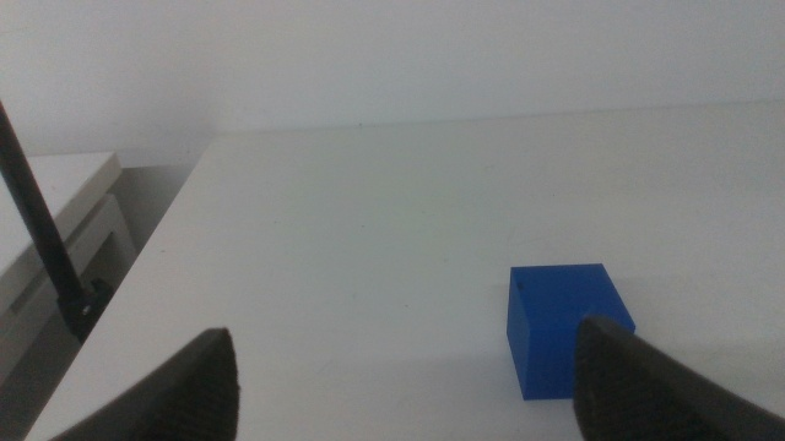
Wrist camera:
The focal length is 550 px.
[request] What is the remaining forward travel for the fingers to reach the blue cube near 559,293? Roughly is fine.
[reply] Approx. 16 cm.
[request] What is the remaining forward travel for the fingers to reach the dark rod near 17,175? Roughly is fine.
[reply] Approx. 30 cm.
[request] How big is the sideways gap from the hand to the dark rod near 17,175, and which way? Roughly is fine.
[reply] That's 28 cm to the left.
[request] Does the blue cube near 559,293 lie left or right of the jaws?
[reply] Going by the photo, right.
